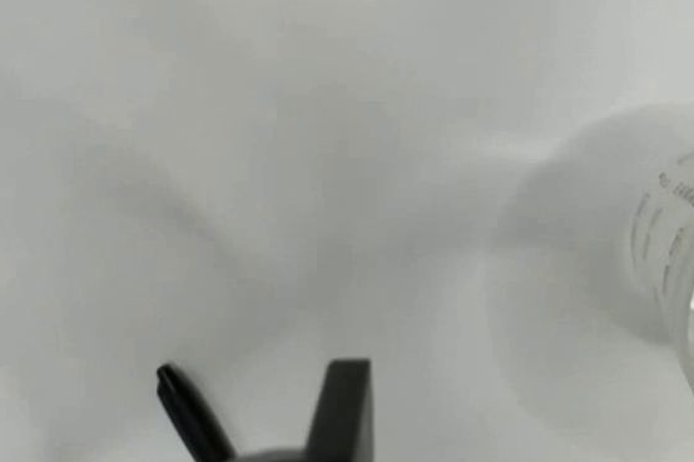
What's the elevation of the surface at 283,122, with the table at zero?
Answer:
Approximately 0.0 in.
